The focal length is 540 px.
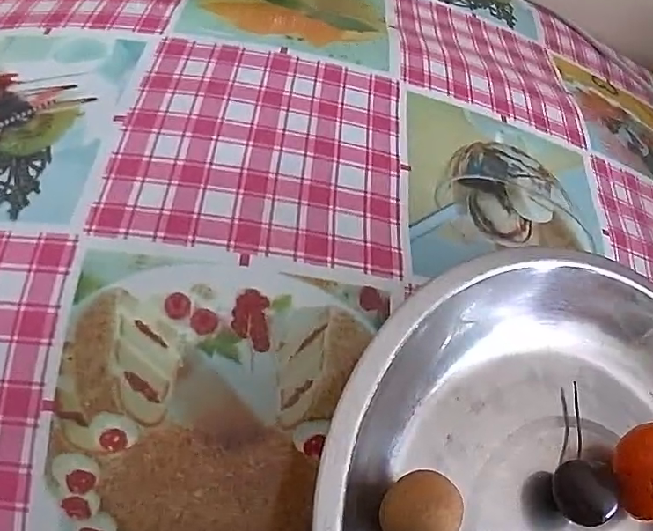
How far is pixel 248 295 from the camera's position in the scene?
0.627 feet

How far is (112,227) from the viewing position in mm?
192

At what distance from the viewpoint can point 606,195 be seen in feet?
0.959

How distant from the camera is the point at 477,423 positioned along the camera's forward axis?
18.8cm

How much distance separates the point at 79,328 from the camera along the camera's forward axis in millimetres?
169

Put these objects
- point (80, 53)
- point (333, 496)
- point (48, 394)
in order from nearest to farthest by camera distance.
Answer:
point (333, 496)
point (48, 394)
point (80, 53)

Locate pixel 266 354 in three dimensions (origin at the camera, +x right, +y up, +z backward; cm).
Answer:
(-2.1, -3.0, -18.1)

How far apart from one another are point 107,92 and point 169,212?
7.8cm

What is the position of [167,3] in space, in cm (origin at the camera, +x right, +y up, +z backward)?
(-9.1, 15.2, -27.1)

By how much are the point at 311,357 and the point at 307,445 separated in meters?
0.031

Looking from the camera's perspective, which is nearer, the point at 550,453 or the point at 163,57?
the point at 550,453

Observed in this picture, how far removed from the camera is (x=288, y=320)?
0.624ft

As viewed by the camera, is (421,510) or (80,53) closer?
(421,510)

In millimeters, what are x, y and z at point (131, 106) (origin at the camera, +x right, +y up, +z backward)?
(-87, 76, -227)

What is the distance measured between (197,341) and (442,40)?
0.255 m

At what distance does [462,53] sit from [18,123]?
0.251 m

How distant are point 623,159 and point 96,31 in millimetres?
322

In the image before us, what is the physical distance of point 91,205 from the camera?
195 millimetres

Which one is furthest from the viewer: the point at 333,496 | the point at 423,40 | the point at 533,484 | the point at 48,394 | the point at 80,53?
the point at 423,40

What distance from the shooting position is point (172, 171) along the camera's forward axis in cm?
21.4

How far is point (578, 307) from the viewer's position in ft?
0.696

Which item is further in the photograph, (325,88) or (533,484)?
(325,88)

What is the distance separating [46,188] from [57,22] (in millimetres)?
120
